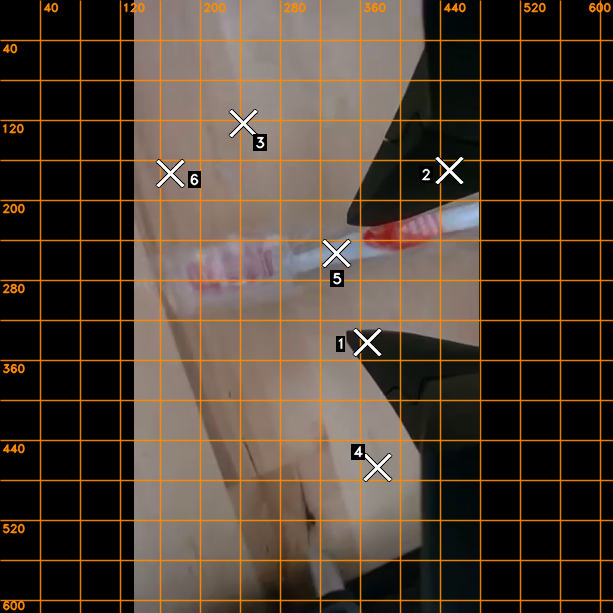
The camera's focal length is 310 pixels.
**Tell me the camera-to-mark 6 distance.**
10.9 centimetres

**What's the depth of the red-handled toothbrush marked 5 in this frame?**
12.5 centimetres

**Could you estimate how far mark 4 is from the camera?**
14.5 centimetres

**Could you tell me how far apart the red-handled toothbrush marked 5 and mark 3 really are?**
5.9 centimetres

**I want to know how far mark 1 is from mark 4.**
8.9 centimetres

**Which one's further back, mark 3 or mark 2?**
mark 3

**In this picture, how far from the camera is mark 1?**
8.8 centimetres

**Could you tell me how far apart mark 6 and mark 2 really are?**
9.1 centimetres

